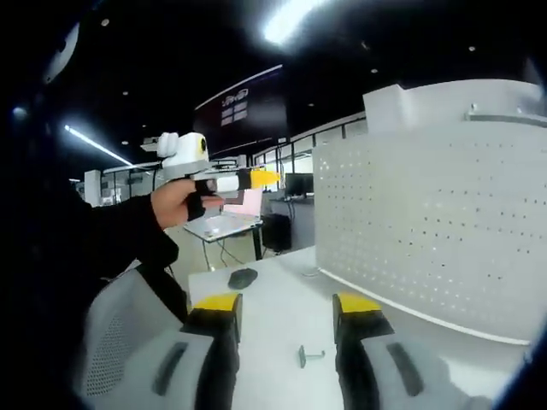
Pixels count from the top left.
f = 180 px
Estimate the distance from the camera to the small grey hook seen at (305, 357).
Approx. 7.9 inches.
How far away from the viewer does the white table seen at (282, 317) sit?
Approx. 13.0 inches.
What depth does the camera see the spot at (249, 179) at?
Approx. 9.9 inches.
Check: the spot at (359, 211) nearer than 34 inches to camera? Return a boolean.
True
